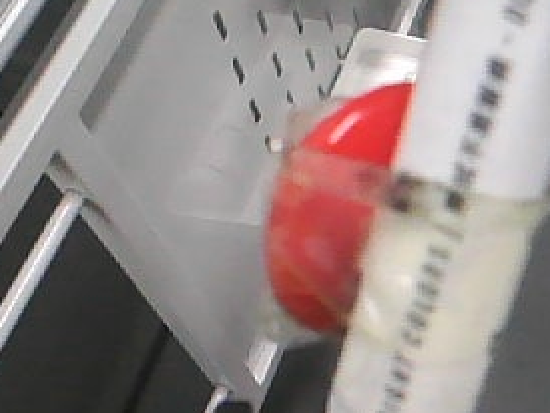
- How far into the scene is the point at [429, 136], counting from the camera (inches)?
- 3.4 inches
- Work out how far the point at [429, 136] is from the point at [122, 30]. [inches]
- 15.6 inches
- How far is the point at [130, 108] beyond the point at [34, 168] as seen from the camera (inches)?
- 2.9 inches
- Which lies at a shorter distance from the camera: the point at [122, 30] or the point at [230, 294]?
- the point at [122, 30]
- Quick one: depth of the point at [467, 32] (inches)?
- 3.3 inches
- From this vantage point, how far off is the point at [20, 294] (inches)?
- 17.2 inches
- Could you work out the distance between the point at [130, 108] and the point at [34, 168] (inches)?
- 3.4 inches
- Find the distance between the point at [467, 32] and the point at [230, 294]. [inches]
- 23.5 inches
